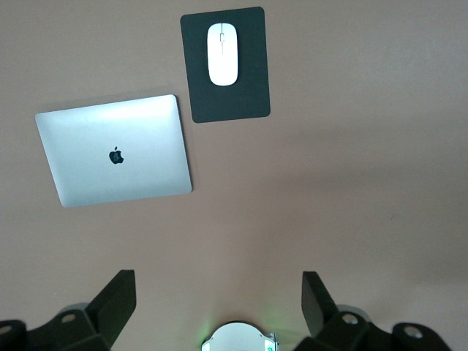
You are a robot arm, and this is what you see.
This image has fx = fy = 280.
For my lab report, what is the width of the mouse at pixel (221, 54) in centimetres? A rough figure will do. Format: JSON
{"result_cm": 6}
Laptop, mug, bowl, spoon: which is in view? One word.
Laptop
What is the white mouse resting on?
A dark mouse pad
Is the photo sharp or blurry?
The photo is mostly sharp and clear.
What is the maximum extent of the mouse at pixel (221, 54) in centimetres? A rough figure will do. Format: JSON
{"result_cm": 12}
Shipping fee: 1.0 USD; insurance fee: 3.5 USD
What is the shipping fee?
1.0 USD
